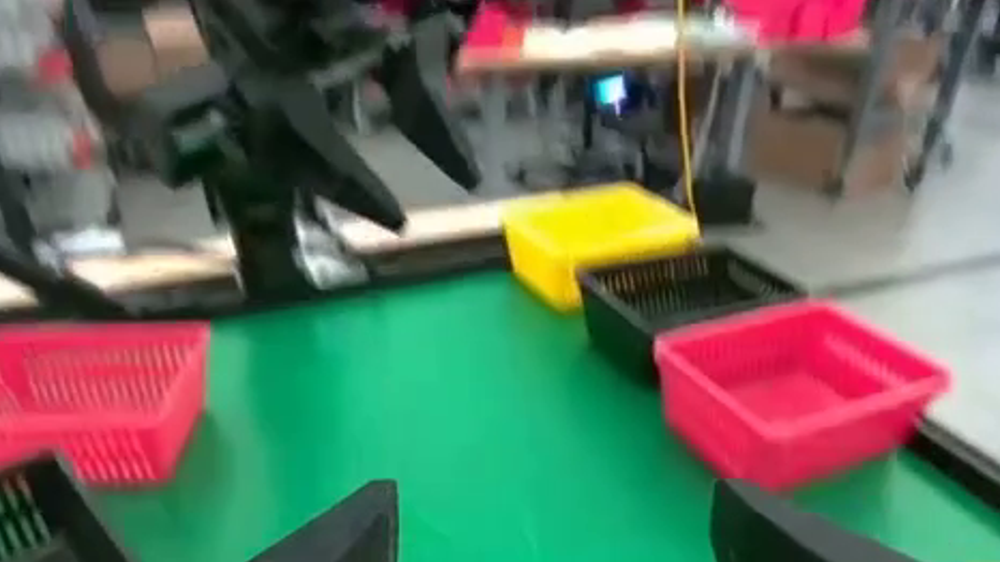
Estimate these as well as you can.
### Pushing the pink-red basket at (797, 393) leftward: does that bring it nearer the image centre?
yes

### If the pink-red basket at (797, 393) slid sideways at a constant speed, which way, right or left, would get it out of the photo later?
left

